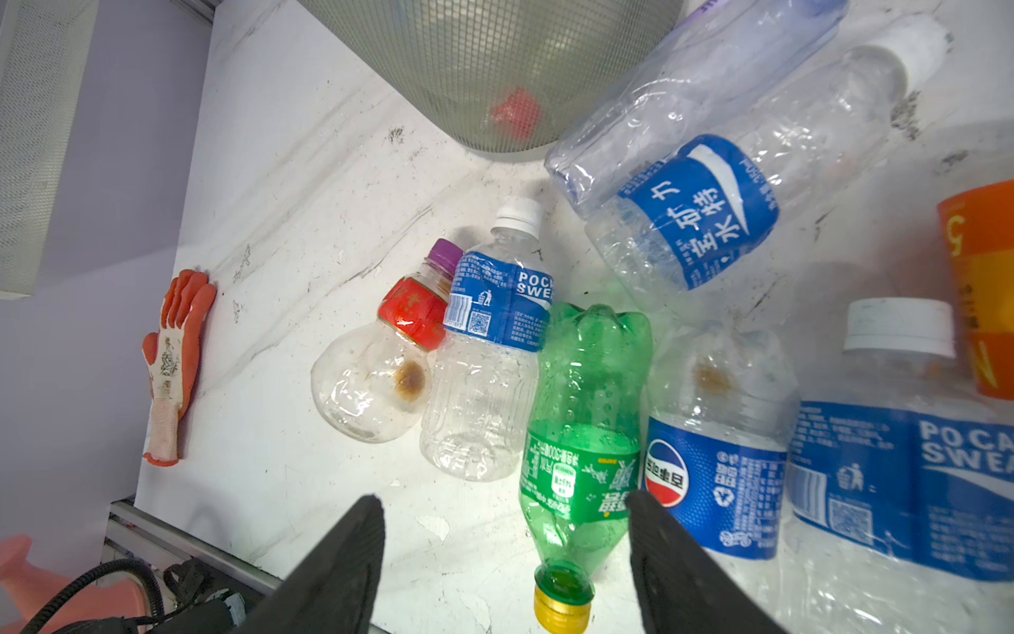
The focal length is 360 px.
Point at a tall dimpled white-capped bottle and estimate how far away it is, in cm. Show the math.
Pixel: (501, 289)
Edge pixels: (465, 479), (517, 198)
Apparent span = √((517 − 465)² + (479 − 198)²) = 286 px
Actual span ≈ 16.2 cm
Depth = focal length × actual span ÷ apparent span = 360 × 16.2 ÷ 286 = 20.4 cm
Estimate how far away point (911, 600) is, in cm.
12.4
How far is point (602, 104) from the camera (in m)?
0.21
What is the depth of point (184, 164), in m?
0.55
